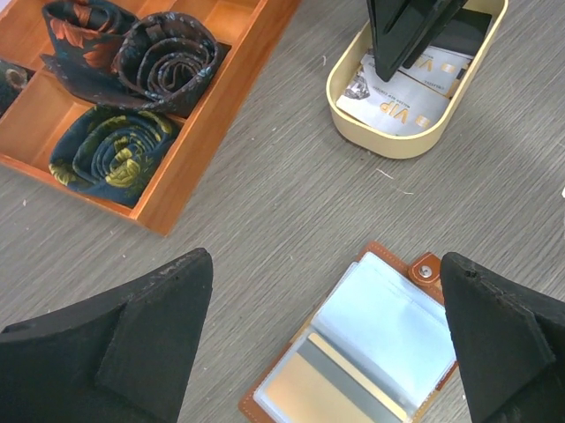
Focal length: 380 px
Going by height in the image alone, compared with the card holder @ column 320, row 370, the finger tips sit higher.
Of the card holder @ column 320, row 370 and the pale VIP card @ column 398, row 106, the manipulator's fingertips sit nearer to the card holder.
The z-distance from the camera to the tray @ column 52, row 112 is 366 mm.
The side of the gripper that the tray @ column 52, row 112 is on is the left.
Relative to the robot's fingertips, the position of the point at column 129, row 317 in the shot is lower.
